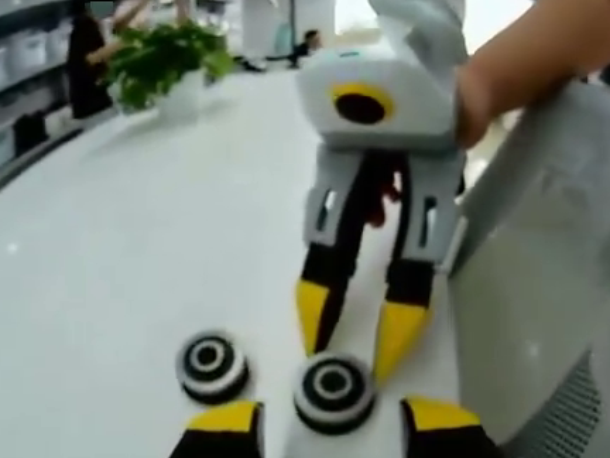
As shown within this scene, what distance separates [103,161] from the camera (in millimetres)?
536

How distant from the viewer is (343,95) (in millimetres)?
119

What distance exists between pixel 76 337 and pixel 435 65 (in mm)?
300

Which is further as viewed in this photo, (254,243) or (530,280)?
(254,243)

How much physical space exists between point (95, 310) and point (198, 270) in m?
0.10

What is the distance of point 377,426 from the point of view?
0.13m

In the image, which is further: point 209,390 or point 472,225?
point 472,225

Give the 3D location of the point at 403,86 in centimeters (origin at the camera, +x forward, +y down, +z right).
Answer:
(10.9, -5.9, 3.9)

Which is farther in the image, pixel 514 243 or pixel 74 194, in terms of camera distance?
pixel 74 194

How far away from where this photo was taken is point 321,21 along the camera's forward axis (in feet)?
13.03

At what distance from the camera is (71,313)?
0.667ft

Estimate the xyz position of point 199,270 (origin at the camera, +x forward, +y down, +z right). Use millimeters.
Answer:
(241, 33, -89)

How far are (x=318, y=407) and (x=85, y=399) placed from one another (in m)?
0.16

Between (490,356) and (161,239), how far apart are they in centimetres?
31.3

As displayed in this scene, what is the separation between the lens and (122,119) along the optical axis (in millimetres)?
958

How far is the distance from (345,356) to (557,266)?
16.5 cm

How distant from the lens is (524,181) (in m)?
0.21

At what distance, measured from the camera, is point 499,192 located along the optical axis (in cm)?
22.8

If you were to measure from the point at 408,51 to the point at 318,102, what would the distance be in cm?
4.7

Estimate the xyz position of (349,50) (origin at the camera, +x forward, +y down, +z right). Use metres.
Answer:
(0.108, -0.075, 0.017)

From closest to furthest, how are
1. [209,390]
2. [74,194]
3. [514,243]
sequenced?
[209,390] < [514,243] < [74,194]

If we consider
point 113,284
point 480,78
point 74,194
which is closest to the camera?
point 480,78

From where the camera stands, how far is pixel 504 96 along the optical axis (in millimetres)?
174
